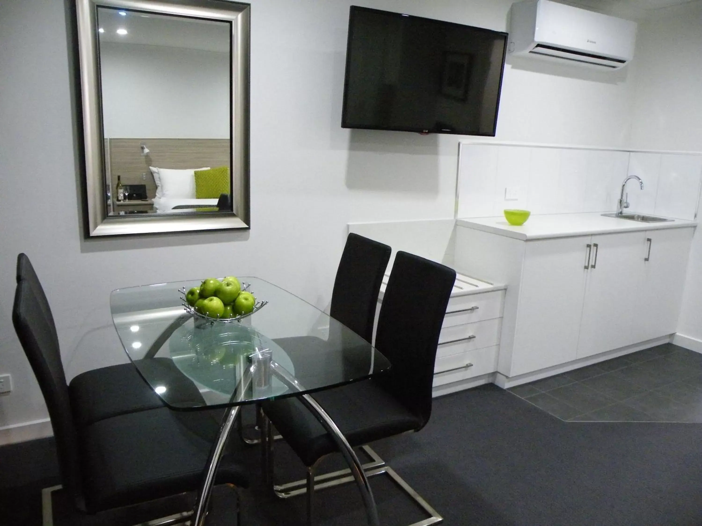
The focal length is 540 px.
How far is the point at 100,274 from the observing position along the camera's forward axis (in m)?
2.46

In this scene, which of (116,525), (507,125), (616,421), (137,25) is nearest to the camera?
(116,525)

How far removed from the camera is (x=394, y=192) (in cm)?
314

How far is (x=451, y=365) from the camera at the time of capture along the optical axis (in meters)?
2.98

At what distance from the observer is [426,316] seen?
1.89m

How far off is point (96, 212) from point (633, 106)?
152 inches

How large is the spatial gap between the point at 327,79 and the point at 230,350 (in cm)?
164

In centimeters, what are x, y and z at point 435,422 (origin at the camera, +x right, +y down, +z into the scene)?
(43, 82, 275)

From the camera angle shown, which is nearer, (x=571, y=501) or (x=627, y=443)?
(x=571, y=501)

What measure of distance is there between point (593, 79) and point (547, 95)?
503 mm

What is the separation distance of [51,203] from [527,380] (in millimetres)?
2708

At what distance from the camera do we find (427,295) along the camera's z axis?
1919mm

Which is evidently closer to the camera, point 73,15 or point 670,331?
point 73,15

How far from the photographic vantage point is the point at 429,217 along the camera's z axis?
10.9 ft

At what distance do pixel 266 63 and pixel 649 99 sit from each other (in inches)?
118

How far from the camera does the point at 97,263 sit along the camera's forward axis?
2438 millimetres

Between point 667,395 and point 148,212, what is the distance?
303 centimetres

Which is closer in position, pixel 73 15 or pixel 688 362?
pixel 73 15

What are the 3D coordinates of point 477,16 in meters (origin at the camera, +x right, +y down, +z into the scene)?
(0.75, -1.46, 3.19)

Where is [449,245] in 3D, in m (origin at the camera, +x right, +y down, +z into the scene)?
(0.63, -0.11, 3.42)

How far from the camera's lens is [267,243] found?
280cm

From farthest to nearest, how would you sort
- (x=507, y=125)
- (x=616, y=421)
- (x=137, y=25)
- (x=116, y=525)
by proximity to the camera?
(x=507, y=125), (x=616, y=421), (x=137, y=25), (x=116, y=525)

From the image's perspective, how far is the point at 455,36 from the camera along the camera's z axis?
9.58 ft
